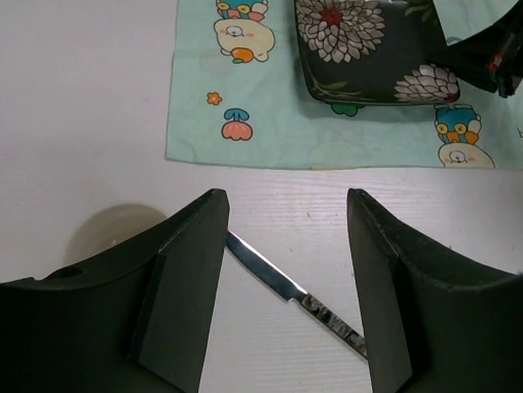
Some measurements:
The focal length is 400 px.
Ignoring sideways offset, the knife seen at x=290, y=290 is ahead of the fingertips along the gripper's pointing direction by 54 mm.
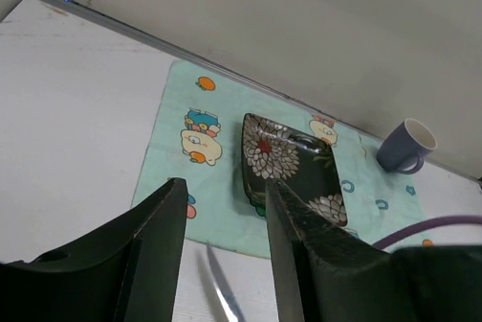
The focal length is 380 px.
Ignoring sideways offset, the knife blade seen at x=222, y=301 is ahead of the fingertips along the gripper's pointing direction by 56 mm.
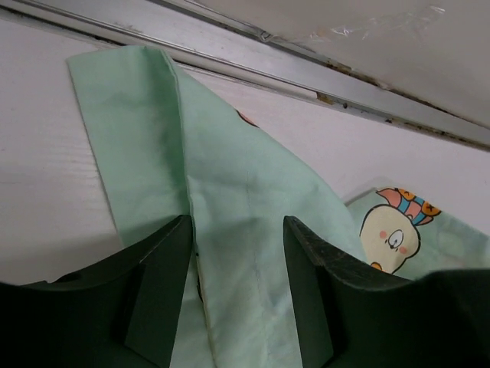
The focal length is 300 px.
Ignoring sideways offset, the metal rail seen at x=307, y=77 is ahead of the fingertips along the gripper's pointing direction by 104 mm.
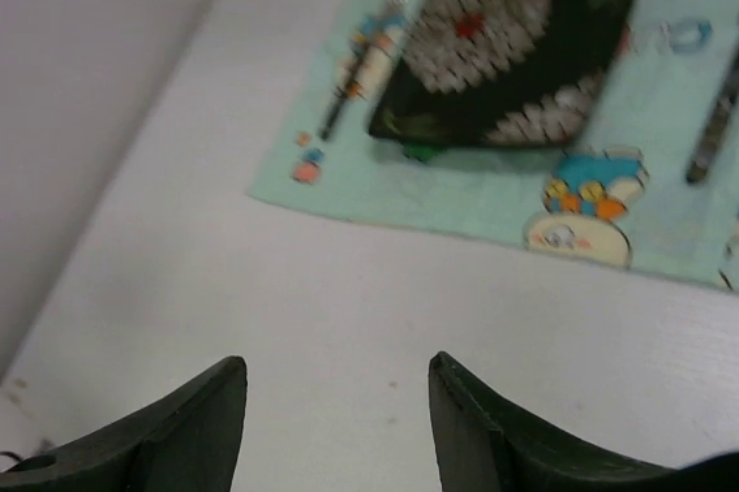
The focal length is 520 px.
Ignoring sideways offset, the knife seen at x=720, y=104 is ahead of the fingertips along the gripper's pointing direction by 230 mm.
